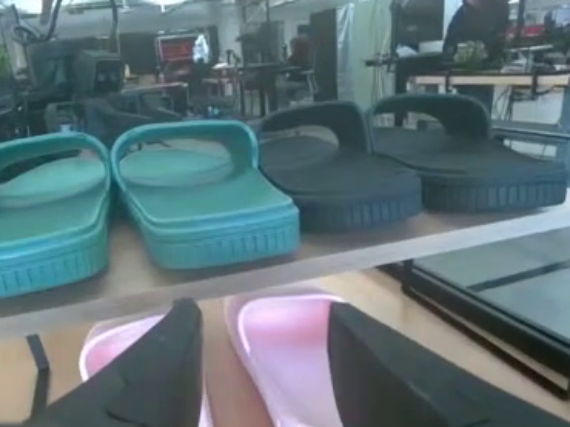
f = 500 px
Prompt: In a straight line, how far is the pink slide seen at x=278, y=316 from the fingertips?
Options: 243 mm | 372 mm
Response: 372 mm

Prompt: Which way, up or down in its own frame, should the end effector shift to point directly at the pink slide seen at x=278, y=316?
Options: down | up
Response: down

